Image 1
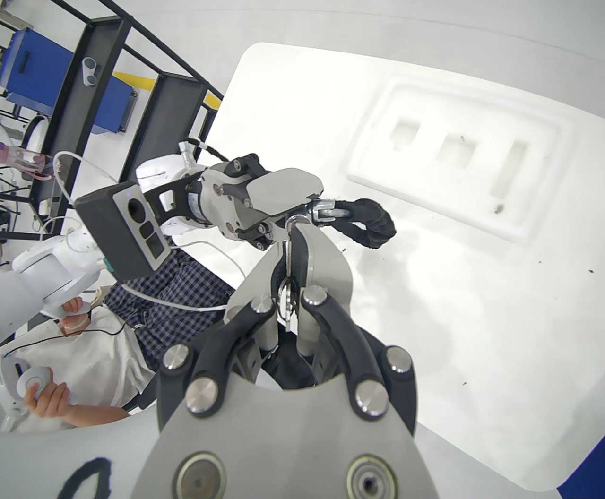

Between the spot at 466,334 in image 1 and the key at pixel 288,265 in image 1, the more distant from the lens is the spot at 466,334 in image 1.
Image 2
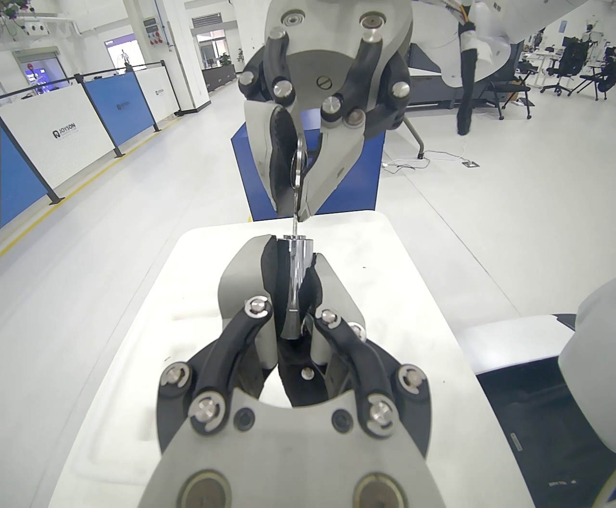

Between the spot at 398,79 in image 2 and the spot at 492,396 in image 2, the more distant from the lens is the spot at 492,396 in image 2.
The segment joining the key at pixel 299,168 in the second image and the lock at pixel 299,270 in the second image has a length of 4.7 cm.
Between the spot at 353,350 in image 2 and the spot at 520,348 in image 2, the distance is 78.2 cm.
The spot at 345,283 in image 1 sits 9.6 cm from the camera.
